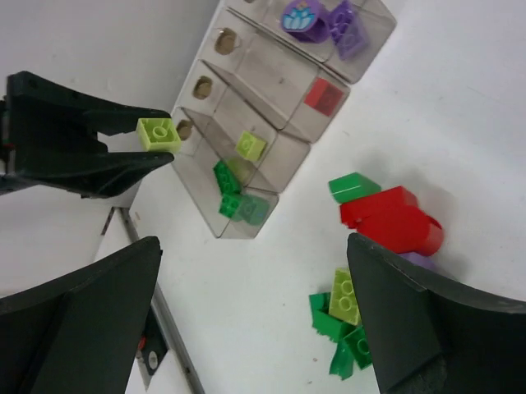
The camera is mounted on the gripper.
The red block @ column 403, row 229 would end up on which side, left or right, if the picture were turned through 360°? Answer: right
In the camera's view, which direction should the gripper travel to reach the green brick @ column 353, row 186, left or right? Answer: right
